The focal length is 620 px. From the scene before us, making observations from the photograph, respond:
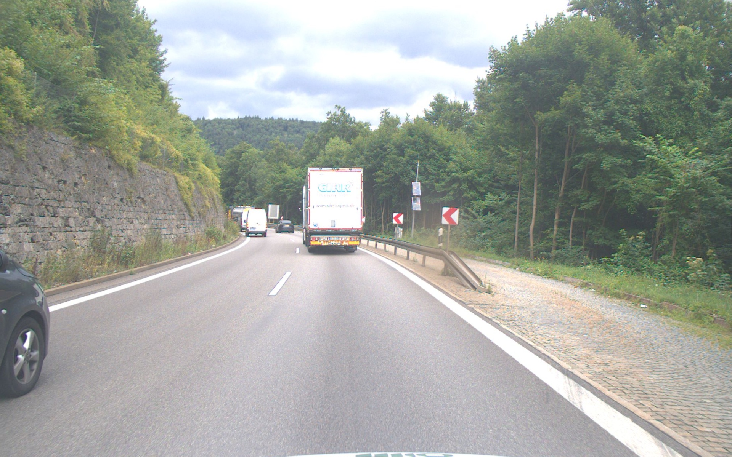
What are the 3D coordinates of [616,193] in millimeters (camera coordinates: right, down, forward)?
(14314, -1732, 36042)

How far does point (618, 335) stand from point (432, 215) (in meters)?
63.3

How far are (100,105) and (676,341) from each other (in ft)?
63.4

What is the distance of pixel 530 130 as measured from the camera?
40.8 metres

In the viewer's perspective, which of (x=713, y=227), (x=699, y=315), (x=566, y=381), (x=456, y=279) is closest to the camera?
(x=566, y=381)

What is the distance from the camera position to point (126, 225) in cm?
2157

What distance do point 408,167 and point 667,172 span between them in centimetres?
4526

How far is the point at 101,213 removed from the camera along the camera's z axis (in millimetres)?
19405

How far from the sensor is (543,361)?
703 centimetres

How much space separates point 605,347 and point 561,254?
24.1 m

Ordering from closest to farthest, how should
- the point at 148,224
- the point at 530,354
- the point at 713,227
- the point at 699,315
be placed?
1. the point at 530,354
2. the point at 699,315
3. the point at 148,224
4. the point at 713,227

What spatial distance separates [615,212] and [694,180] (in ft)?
53.1

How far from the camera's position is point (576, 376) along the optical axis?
631cm

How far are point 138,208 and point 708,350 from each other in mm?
20335

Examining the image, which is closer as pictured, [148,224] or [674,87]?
[148,224]

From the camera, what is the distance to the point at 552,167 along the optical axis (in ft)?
125

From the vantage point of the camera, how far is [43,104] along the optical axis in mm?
17180

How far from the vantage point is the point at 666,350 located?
28.8 ft

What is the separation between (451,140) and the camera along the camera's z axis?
70084mm

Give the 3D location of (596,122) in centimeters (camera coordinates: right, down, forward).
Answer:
(1111, -481, 3042)

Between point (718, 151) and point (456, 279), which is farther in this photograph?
point (718, 151)

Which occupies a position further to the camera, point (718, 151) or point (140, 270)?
point (718, 151)

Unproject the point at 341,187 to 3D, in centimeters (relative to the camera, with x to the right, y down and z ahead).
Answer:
(-142, -161, 2811)
